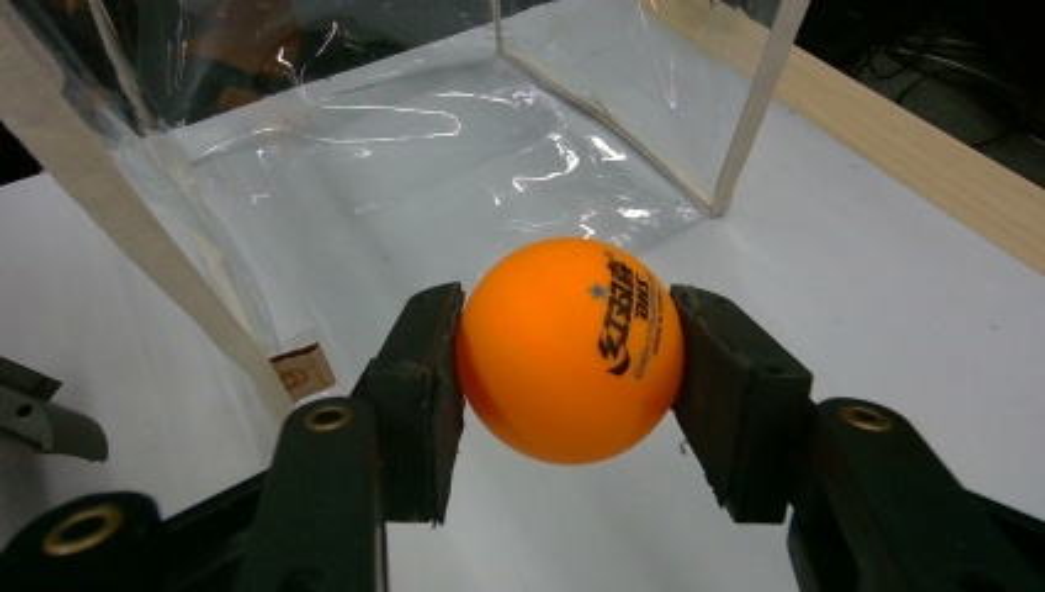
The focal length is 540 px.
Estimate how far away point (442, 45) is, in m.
0.38
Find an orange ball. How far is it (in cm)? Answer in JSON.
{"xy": [570, 353], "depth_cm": 6.6}
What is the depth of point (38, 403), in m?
0.12
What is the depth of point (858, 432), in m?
0.06
